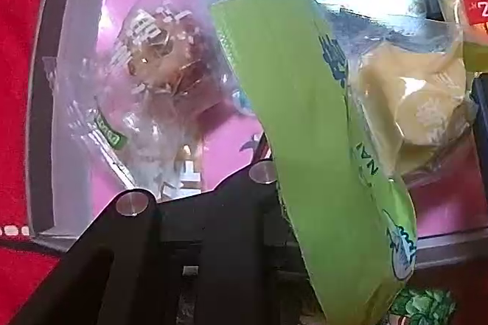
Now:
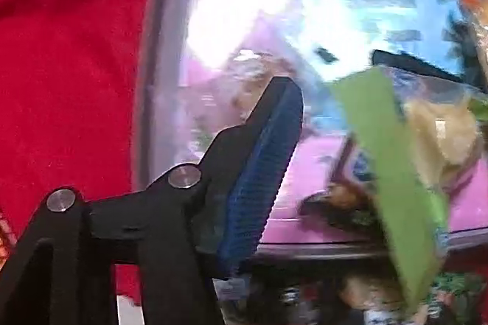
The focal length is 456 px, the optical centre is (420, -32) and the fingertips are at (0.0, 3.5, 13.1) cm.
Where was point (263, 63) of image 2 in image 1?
[159, 25]
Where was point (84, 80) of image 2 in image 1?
[4, 55]
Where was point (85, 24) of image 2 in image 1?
out of view
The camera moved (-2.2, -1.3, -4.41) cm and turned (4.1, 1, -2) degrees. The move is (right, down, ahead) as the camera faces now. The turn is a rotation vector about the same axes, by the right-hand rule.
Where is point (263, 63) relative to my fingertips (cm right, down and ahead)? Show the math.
Same point in image 1: (159, 25)
Lens distortion: too large to triangulate
Depth by eye ≈ 16.2 cm
Right of the camera ≈ -5.9 cm
Down from the camera ≈ 3.6 cm
Offset = (right, down, depth) - fingertips = (-5.9, 3.6, 16.2) - (0.0, 3.5, 13.1) = (-5.9, 0.1, 3.1) cm
Is that point where the fingertips would close? no
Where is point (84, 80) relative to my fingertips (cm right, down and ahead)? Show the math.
Same point in image 1: (4, 55)
Lens distortion: too large to triangulate
Depth by eye ≈ 16.6 cm
Right of the camera ≈ -15.7 cm
Down from the camera ≈ 5.2 cm
Offset = (right, down, depth) - fingertips = (-15.7, 5.2, 16.6) - (0.0, 3.5, 13.1) = (-15.7, 1.7, 3.5) cm
Is that point where the fingertips would close? no
